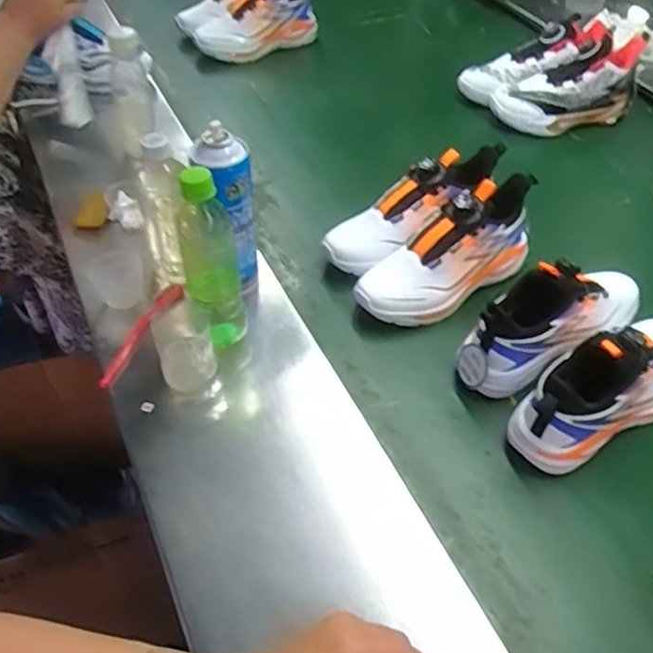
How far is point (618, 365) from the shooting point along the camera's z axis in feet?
2.04

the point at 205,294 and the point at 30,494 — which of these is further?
the point at 30,494

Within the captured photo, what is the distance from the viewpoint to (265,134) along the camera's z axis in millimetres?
1171

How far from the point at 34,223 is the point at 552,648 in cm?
100.0

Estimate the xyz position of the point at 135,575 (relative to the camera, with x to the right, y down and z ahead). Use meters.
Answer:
(-0.268, 0.350, 0.862)

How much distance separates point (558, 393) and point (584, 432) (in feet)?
0.18

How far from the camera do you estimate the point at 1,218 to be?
106.5cm

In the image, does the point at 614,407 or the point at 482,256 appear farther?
the point at 482,256

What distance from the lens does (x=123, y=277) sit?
799 mm

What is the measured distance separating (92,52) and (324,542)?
93.4 centimetres

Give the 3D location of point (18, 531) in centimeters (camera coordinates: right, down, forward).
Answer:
(-60.0, 39.9, 120.0)

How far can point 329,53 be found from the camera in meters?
1.35

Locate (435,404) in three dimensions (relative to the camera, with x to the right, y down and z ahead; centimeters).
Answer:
(12.4, 9.0, 71.6)

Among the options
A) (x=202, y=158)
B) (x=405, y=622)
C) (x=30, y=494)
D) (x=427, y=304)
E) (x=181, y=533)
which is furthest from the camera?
(x=30, y=494)

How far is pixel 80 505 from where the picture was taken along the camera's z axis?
1229mm

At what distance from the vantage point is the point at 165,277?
2.714 feet

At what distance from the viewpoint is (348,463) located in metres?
0.65

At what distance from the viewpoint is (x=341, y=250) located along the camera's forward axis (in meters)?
0.84

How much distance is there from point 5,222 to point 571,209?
94.1 cm

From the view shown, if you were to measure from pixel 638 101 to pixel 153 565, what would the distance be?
1.09 m

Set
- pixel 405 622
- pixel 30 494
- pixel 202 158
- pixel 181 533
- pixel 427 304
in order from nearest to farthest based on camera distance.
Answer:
pixel 405 622, pixel 181 533, pixel 202 158, pixel 427 304, pixel 30 494

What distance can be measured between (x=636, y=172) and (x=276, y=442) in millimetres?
799

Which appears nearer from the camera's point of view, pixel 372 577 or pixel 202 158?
pixel 372 577
